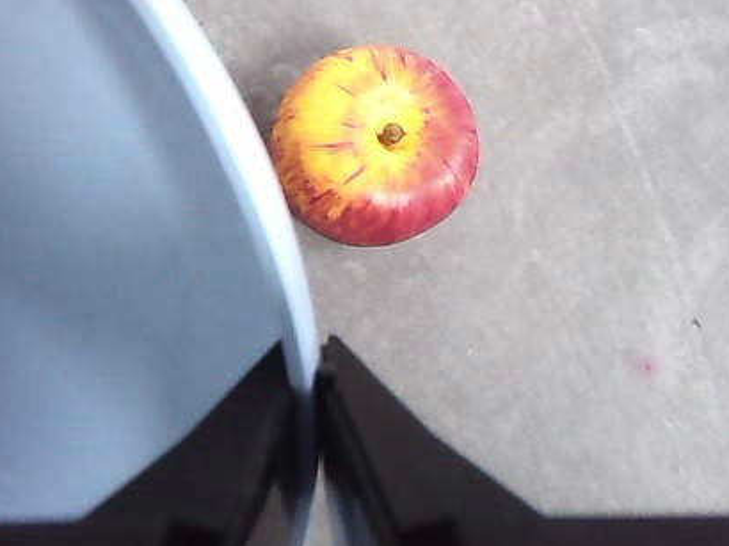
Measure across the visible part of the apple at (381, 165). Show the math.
Physical span ≈ 7.2 cm
Opposite edges: (344, 51), (406, 238)
Apparent span = √((406 - 344)² + (238 - 51)²) = 197 px
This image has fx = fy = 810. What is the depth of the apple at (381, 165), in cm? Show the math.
Distance = focal length × physical span / apparent span = 810 × 7.2 / 197 = 29.6 cm
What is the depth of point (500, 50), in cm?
39.0
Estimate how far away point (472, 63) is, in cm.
38.1
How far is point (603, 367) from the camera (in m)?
0.350
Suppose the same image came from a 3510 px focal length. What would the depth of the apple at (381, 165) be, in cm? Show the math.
Distance = focal length × physical span / apparent span = 3510 × 7.2 / 197 = 128.3 cm
